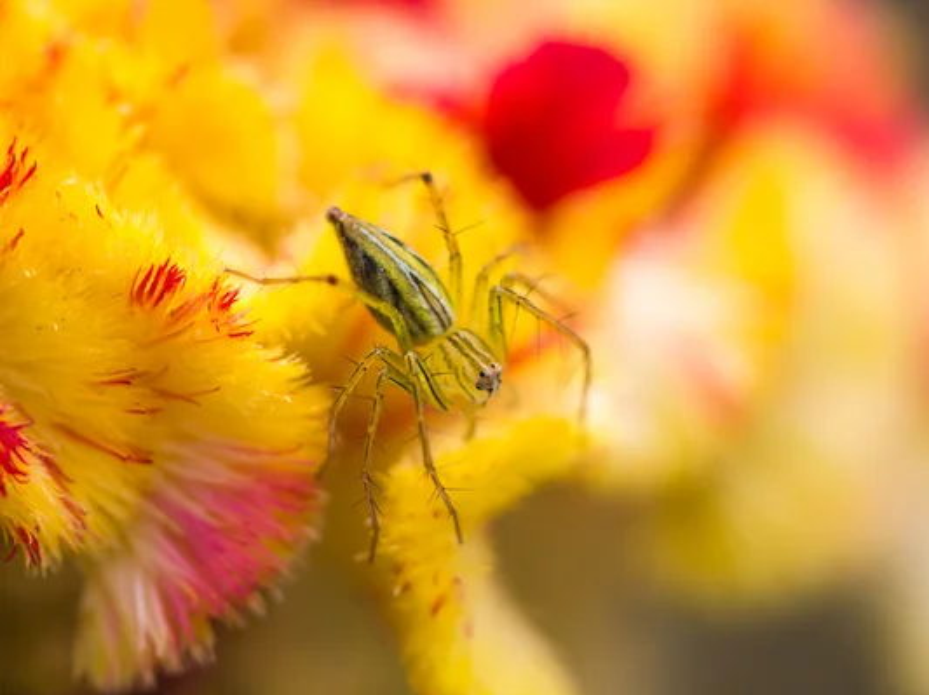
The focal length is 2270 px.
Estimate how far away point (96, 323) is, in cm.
9.1
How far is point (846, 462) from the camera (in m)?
0.143
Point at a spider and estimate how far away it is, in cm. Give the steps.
Position in the image: (429, 333)
Edge pixels: (405, 180), (461, 542)
Apparent size = √((461 − 405)² + (542 − 180)²) = 366 px
Physical size ≈ 1.7 cm
Depth = focal length × physical size ÷ apparent size = 2270 × 1.7 ÷ 366 = 10.5 cm
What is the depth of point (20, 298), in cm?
9.1
